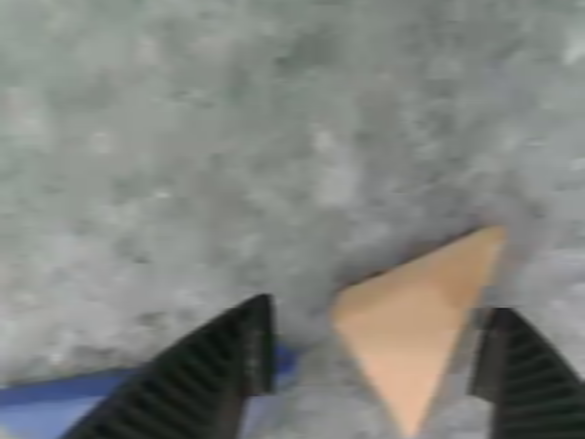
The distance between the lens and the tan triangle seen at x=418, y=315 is 12cm.
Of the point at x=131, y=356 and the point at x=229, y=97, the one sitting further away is the point at x=131, y=356.
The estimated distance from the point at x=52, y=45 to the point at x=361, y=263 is 7cm.
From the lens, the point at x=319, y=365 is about 13cm away.
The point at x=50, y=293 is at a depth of 13cm.
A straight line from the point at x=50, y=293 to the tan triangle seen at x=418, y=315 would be 7cm long.
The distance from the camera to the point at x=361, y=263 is 12cm.
